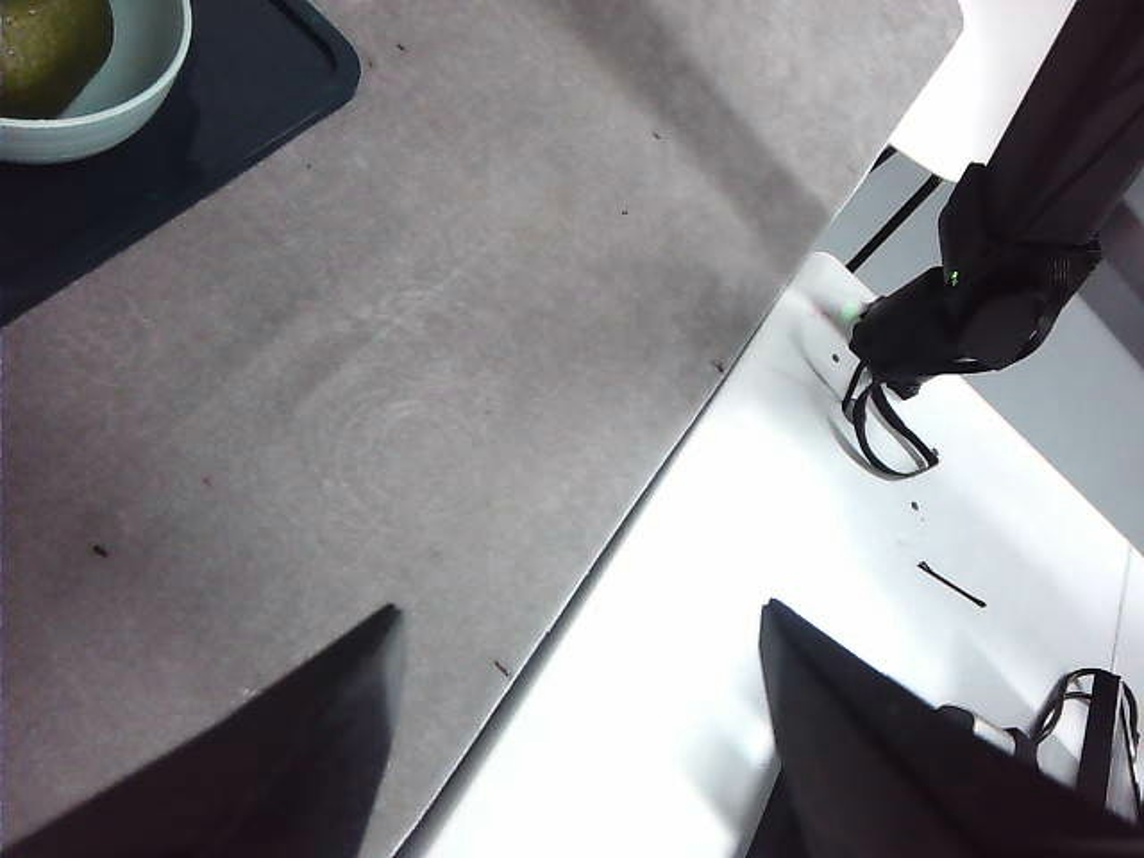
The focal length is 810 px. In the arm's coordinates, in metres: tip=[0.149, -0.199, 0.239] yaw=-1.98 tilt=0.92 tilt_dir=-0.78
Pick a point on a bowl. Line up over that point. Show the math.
Bowl: pixel (97, 133)
Spot straight below the gripper: (332, 764)
Gap right in the image ≈ -0.123 m
Gap up in the image ≈ 0.205 m
Image right, in the arm's axes = (cos(yaw), sin(yaw)) = (cos(-1.98), sin(-1.98)) = (-0.398, -0.917)
Image up, in the arm's axes = (-sin(yaw), cos(yaw)) = (0.917, -0.398)
Move = gap right · image right + gap up · image up = -0.123 · (-0.398, -0.917) + 0.205 · (0.917, -0.398) = (0.237, 0.031) m
New position = tip + move = (0.149, -0.199) + (0.237, 0.031) = (0.386, -0.168) m
Length of the move = √(0.237² + 0.031²) = 0.239 m
Lined up to begin with (within 0.02 m)? 0.239 ≥ 0.02, so no
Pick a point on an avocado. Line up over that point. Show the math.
Avocado: pixel (54, 40)
Spot straight below the gripper: (332, 764)
Gap right in the image ≈ -0.146 m
Gap up in the image ≈ 0.238 m
Image right, in the arm's axes = (cos(yaw), sin(yaw)) = (cos(-1.98), sin(-1.98)) = (-0.398, -0.917)
Image up, in the arm's axes = (-sin(yaw), cos(yaw)) = (0.917, -0.398)
Move = gap right · image right + gap up · image up = -0.146 · (-0.398, -0.917) + 0.238 · (0.917, -0.398) = (0.276, 0.039) m
New position = tip + move = (0.149, -0.199) + (0.276, 0.039) = (0.425, -0.160) m
Length of the move = √(0.276² + 0.039²) = 0.279 m
Lined up to begin with (within 0.02 m)? 0.279 ≥ 0.02, so no
